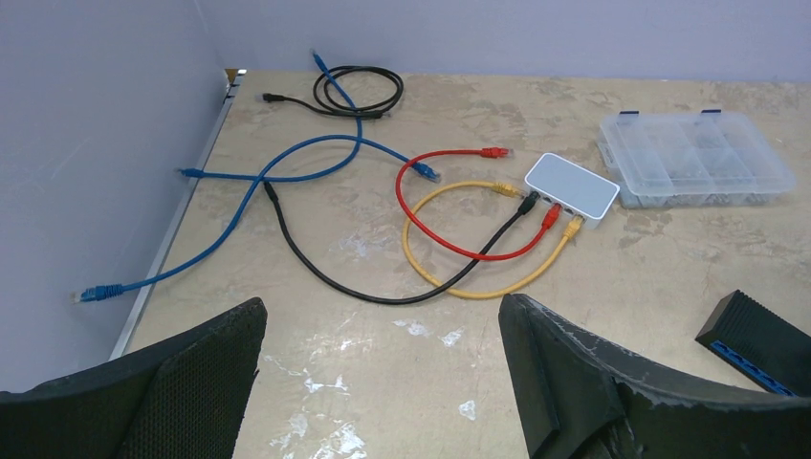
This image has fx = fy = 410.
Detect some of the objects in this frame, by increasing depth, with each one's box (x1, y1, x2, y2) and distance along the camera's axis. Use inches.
- yellow ethernet cable: [402, 182, 583, 299], 19.0 in
- black ethernet cable: [264, 182, 539, 306], 19.7 in
- clear plastic organizer box: [598, 110, 796, 208], 20.2 in
- red ethernet cable: [395, 147, 548, 261], 22.0 in
- black ethernet cable: [261, 65, 405, 120], 24.6 in

